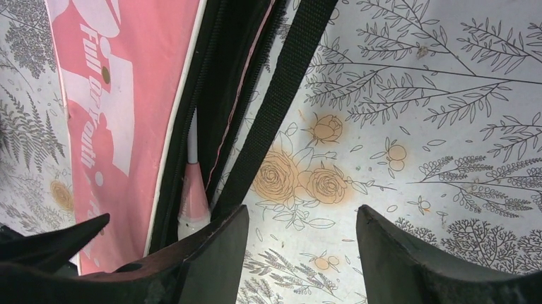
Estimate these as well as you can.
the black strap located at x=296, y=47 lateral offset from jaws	Left by 0.3cm
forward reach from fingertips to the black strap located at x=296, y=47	9.1cm
